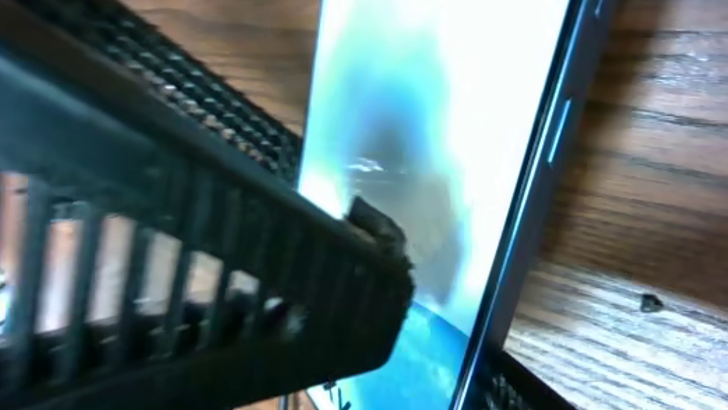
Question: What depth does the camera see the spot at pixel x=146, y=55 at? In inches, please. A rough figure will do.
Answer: 5 inches.

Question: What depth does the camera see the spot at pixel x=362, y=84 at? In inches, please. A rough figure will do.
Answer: 5 inches.

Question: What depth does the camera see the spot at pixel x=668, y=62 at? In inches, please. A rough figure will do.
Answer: 3 inches.

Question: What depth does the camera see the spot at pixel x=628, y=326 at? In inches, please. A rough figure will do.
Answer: 4 inches.

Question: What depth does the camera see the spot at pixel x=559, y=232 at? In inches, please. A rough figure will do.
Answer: 4 inches.

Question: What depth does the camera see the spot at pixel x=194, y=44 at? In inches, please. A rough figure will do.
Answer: 7 inches.

